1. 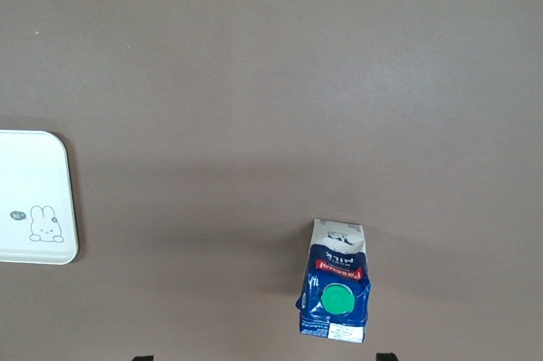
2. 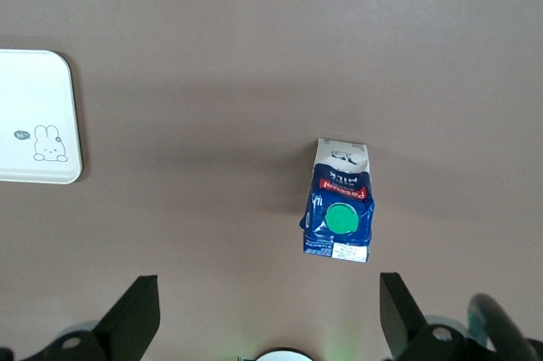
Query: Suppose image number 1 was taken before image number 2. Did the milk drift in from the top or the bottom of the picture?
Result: the bottom
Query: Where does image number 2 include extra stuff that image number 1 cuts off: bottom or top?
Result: bottom
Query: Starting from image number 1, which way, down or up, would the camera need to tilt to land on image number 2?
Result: down
